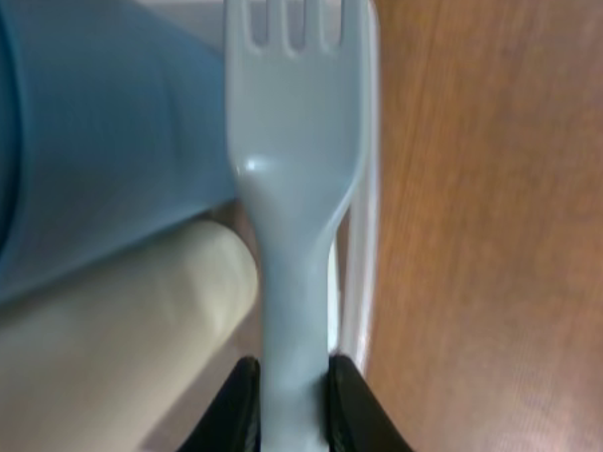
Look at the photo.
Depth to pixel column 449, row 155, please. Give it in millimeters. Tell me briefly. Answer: Around 214 millimeters.
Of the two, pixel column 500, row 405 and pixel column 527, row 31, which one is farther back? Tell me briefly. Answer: Pixel column 500, row 405.
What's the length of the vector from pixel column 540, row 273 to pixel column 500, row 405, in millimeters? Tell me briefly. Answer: Straight line: 78 millimeters.
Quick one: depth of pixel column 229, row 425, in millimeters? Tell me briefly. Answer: The depth is 64 millimeters.
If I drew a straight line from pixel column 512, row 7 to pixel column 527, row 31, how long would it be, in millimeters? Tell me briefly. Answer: They're about 13 millimeters apart.
